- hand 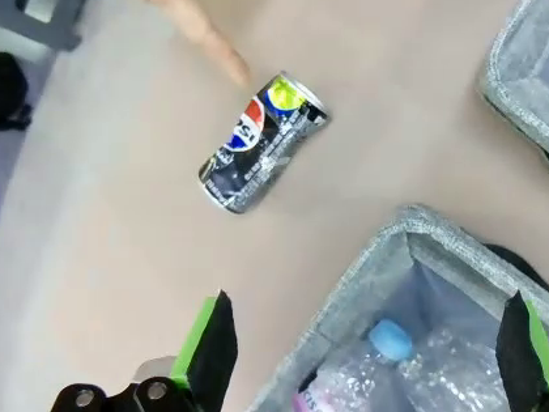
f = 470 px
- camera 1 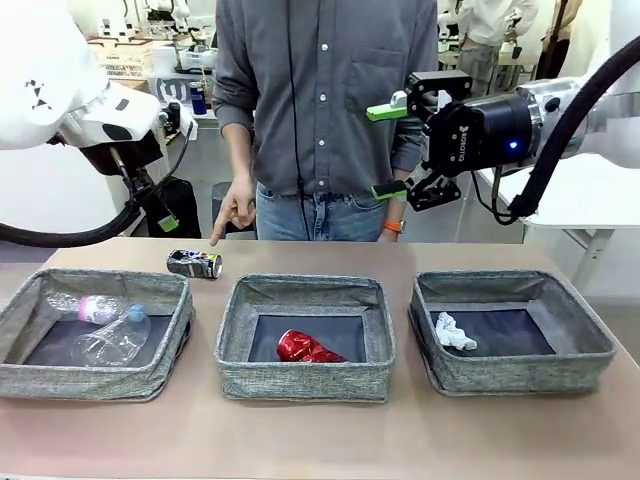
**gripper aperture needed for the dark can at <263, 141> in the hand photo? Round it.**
0.05 metres

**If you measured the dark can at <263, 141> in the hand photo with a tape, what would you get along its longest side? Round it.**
0.12 metres

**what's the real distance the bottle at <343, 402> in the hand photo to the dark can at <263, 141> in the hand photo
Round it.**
0.22 metres

